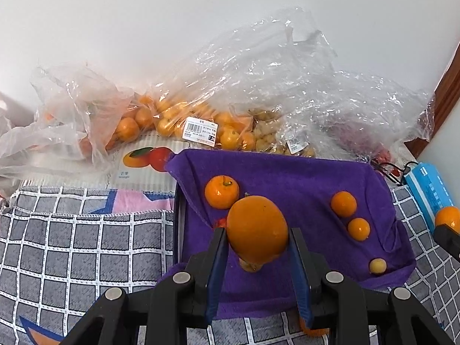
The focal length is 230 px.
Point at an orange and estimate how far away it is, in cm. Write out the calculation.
Pixel: (222, 190)
Endpoints: (204, 192), (239, 192)
Size in pixels = 239 − 204 = 35 px
Actual size ≈ 4.2 cm
Distance from the camera = focal length × actual size / size in pixels = 230 × 4.2 / 35 = 27.6 cm
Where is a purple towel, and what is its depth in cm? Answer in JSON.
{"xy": [301, 185], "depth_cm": 35.2}
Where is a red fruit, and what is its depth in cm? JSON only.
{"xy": [158, 158], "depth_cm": 32.5}
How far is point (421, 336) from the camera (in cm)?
4.6
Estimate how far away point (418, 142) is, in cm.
59.9
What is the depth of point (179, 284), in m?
0.073
